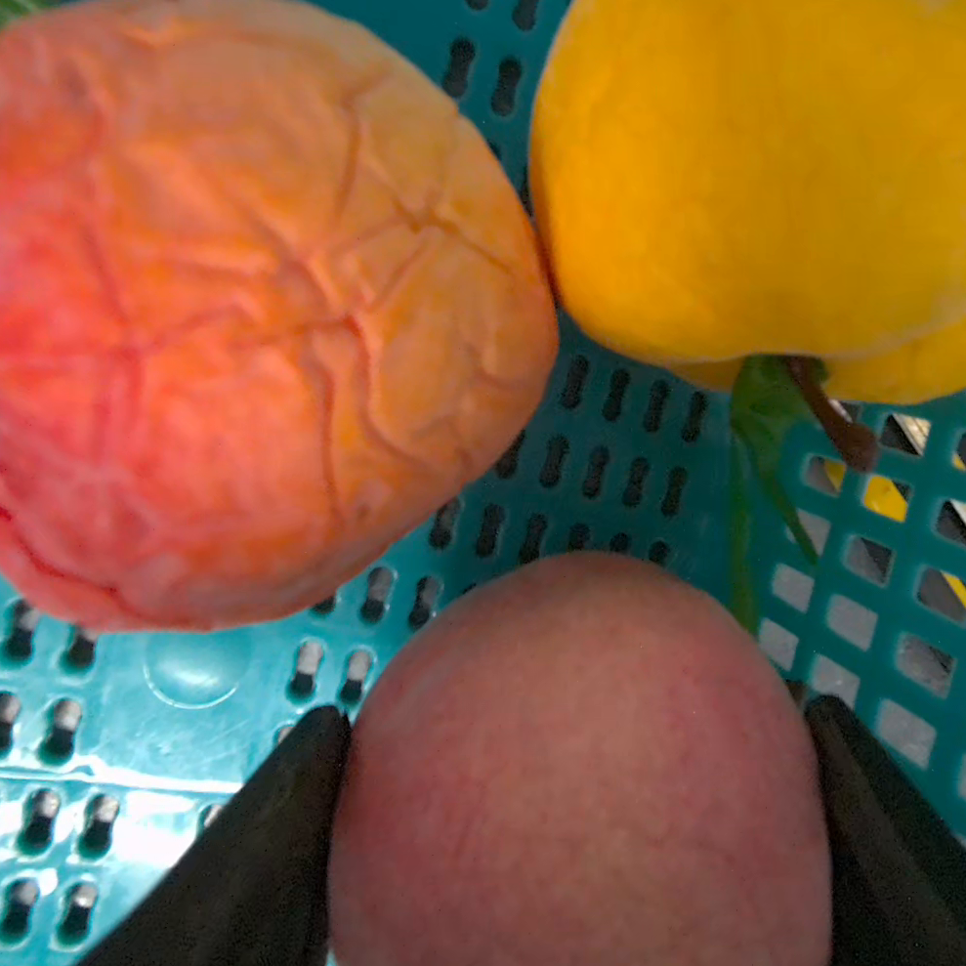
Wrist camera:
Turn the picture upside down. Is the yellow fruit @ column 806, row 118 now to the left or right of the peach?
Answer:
left
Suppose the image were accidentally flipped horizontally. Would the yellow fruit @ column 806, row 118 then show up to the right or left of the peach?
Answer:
left
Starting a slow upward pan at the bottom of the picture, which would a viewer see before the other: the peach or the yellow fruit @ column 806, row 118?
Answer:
the peach
